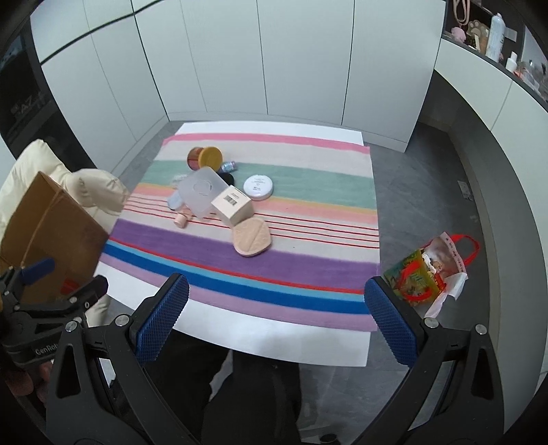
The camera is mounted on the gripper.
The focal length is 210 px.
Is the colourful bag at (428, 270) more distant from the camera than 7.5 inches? Yes.
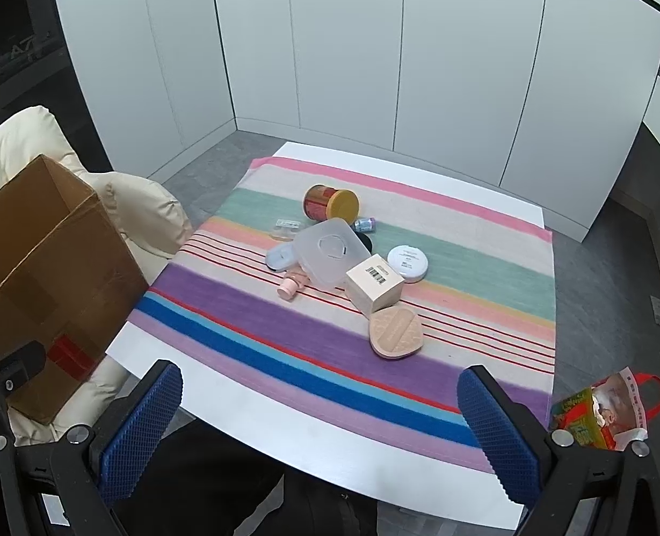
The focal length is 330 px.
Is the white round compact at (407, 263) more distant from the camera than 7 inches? Yes.
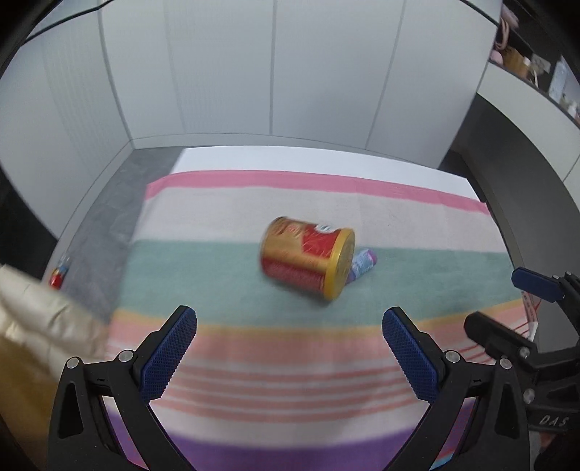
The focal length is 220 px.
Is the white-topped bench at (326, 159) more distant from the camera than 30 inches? No.
